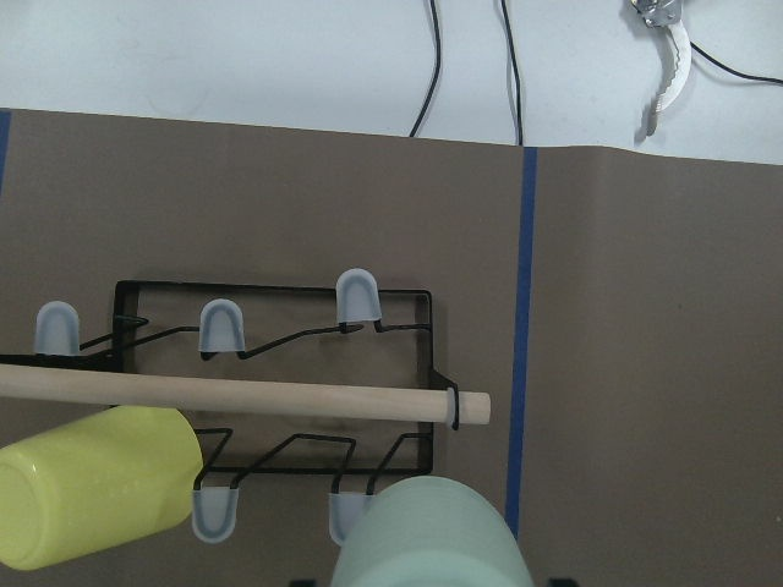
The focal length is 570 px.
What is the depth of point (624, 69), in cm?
55.3
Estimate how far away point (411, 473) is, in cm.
41.0
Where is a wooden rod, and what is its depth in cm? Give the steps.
Pixel: (20, 382)
Edge pixels: (223, 411), (225, 381)
Size in the image = sqrt((225 - 223)^2 + (411 - 381)^2) = 30 px
Real size: about 1.3 cm
Depth = focal length * real size / size in the image = 570 * 1.3 / 30 = 24.7 cm
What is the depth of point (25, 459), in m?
0.255
